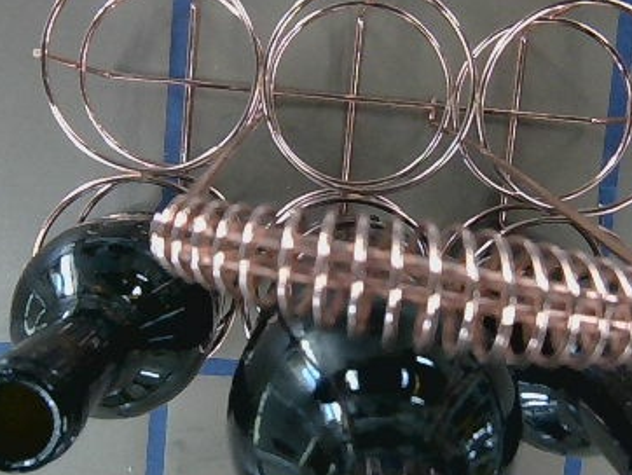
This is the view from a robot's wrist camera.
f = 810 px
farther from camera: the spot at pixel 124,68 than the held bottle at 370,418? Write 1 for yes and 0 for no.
1
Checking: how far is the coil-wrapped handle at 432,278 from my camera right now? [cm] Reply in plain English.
The camera is 11.5 cm from the coil-wrapped handle at 432,278.
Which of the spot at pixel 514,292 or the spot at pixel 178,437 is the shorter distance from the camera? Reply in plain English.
The spot at pixel 514,292, I think.
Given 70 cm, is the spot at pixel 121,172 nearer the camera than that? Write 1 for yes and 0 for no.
1
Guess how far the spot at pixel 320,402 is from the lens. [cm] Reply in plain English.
Looks like 17.8 cm.
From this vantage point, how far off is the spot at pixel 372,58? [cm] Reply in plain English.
I'd estimate 43.0 cm.
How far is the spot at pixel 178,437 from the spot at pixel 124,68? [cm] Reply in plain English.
It's about 20.6 cm.
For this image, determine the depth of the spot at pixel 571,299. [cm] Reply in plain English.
11.7 cm or so.
